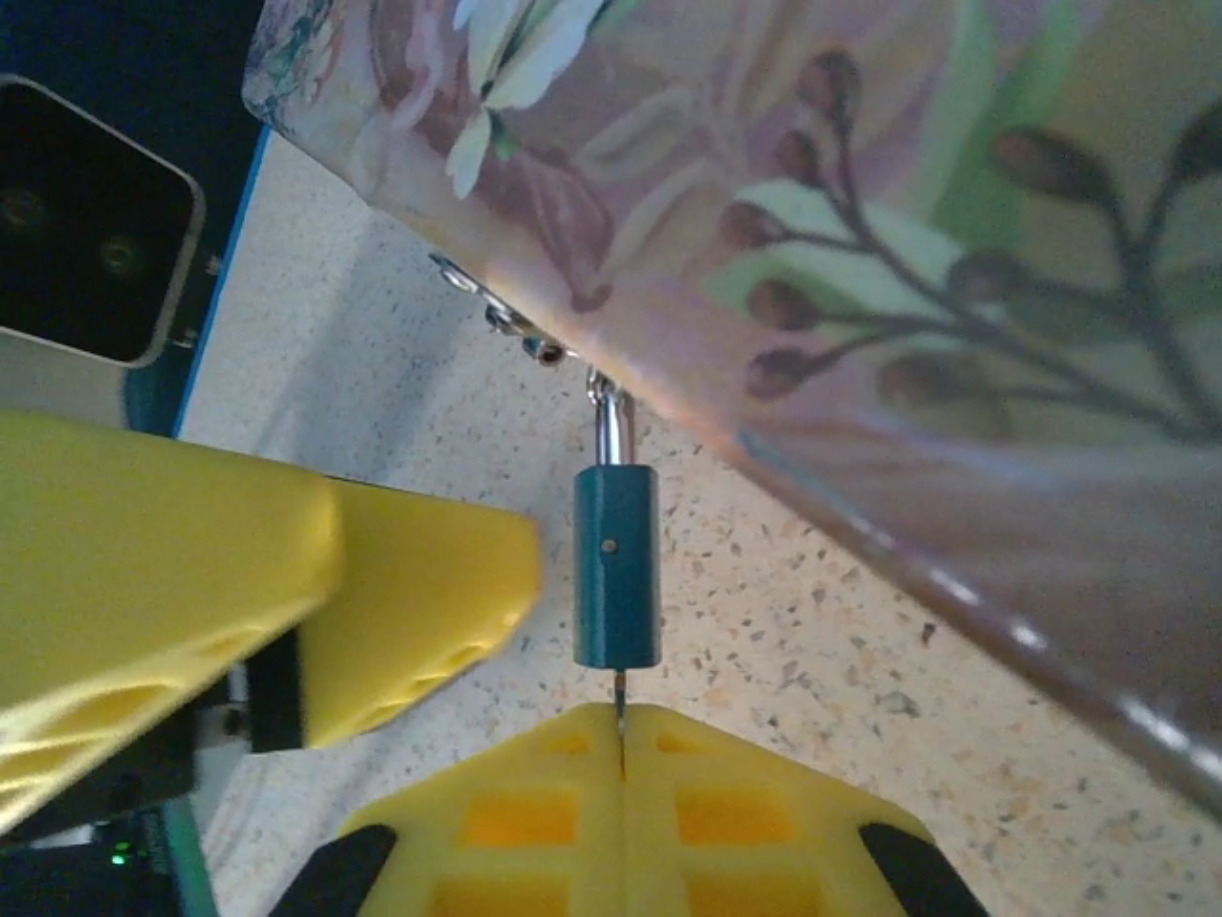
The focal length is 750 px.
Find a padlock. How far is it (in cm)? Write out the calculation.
Pixel: (617, 568)
Edges: (575, 522), (659, 522)
Apparent size = 659 - 575 = 84 px
Physical size ≈ 1.0 cm
Depth = focal length · physical size / apparent size = 750 · 1.0 / 84 = 8.9 cm
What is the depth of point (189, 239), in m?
0.16
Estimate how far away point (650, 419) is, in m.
0.17
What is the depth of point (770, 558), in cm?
14.0
